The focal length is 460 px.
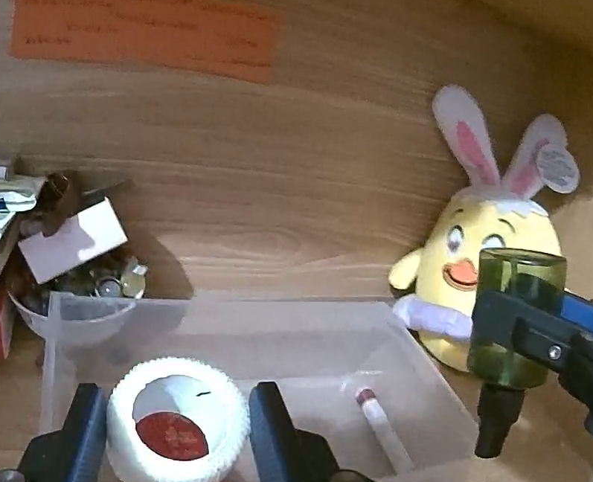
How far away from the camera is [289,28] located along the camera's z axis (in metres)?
0.351

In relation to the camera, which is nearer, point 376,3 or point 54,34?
point 54,34

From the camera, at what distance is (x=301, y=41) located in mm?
360

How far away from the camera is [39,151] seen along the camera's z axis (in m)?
0.315

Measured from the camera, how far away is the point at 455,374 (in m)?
0.440

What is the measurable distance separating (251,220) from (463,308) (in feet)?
0.695

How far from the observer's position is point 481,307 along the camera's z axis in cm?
17.1

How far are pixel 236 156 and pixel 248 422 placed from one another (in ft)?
0.971

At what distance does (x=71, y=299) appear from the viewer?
0.262m

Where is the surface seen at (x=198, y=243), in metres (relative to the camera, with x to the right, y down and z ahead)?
(-0.089, 0.002, 0.409)

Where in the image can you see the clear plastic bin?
[418, 351]

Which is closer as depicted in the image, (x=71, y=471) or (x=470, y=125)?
(x=71, y=471)

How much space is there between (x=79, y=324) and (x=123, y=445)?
0.655 ft

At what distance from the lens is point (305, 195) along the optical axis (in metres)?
0.431

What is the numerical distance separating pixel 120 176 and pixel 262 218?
0.444 feet

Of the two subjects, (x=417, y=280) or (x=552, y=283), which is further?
(x=417, y=280)

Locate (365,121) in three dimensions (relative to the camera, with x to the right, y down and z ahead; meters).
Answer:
(0.068, -0.111, 0.418)

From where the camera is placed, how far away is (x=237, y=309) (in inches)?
12.35

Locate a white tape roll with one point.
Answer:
(178, 433)
